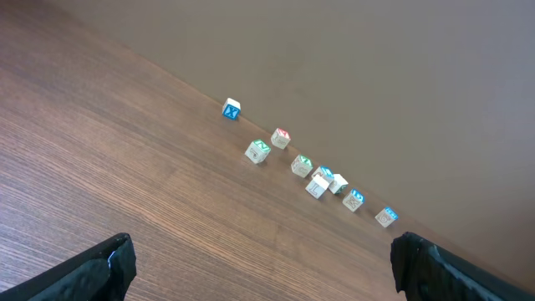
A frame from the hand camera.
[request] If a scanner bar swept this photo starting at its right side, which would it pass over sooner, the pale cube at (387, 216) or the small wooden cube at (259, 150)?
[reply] the pale cube
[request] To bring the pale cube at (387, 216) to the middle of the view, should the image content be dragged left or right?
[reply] left
